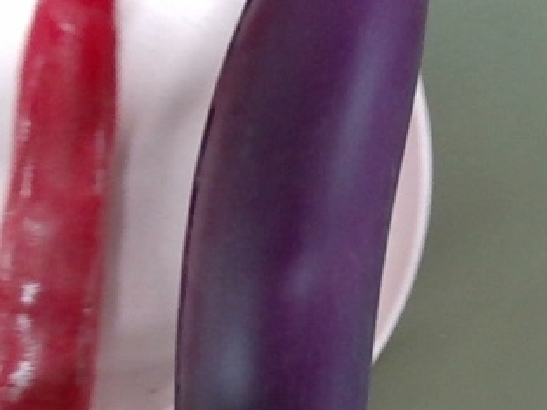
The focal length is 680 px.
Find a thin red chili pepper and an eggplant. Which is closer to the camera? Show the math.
Thin red chili pepper: pixel (40, 346), depth ≈ 18.1 cm
Eggplant: pixel (299, 157), depth ≈ 10.2 cm
Depths: 10.2 < 18.1
Answer: eggplant
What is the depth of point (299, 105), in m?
0.101
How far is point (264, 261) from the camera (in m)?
0.104
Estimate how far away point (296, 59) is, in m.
0.102
